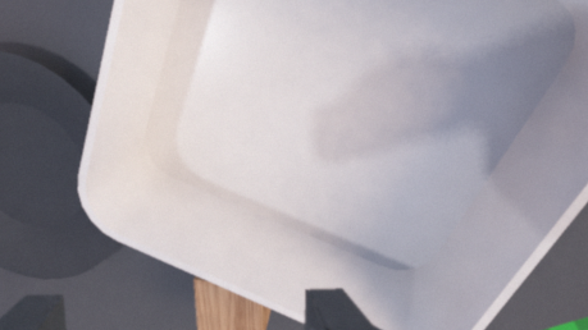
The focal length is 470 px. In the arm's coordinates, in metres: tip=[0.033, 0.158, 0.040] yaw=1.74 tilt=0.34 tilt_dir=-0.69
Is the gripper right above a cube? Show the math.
Cube: at (228, 314)
Where the gripper would land: (269, 147)
Error right in the image ≈ -0.014 m
Error up in the image ≈ -0.085 m
Image right, in the arm's axes = (cos(yaw), sin(yaw)) = (cos(1.74), sin(1.74)) = (-0.168, 0.986)
Image up, in the arm's axes = (-sin(yaw), cos(yaw)) = (-0.986, -0.168)
Move = error right · image right + error up · image up = -0.014 · (-0.168, 0.986) + (-0.085) · (-0.986, -0.168) = (0.086, 0.000) m
New position = tip + move = (0.033, 0.158) + (0.086, 0.000) = (0.119, 0.158) m
Length of the move = √(0.086² + 0.000²) = 0.086 m
Lined up (within 0.02 m)? 0.086 ≥ 0.02, so no
